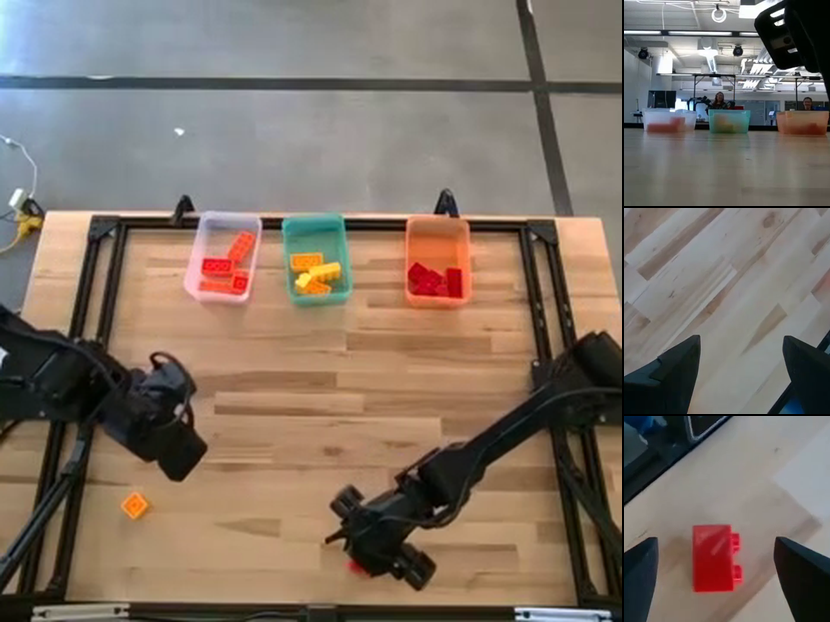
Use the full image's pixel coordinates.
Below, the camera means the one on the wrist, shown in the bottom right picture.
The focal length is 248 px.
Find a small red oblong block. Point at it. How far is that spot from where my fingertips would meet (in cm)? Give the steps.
Where the fingertips would meet: pixel (719, 547), depth ≈ 10.9 cm
Small red oblong block: pixel (715, 558), depth ≈ 12.1 cm
Ahead = object depth − fingertip depth = 12.1 − 10.9 = 1.2 cm
Right of the fingertips ≈ -0.1 cm
Down from the fingertips ≈ 0.8 cm
Straight-line distance = √(ahead² + right² + down²) = √(1.2² + (-0.1)² + 0.8²) = 1.4 cm
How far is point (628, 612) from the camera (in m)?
0.07
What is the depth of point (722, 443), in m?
0.17
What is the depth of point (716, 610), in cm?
14.1
